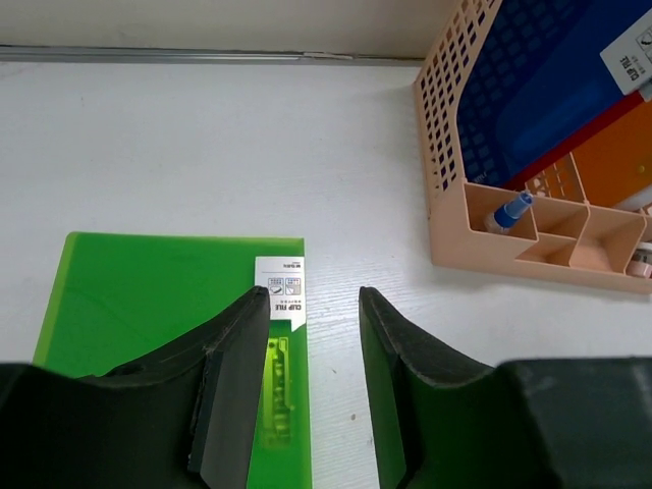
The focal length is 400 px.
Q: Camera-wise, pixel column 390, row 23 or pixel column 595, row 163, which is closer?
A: pixel column 595, row 163
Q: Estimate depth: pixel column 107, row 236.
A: 0.414 m
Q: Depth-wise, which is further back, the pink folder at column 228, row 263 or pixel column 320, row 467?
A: not in the image
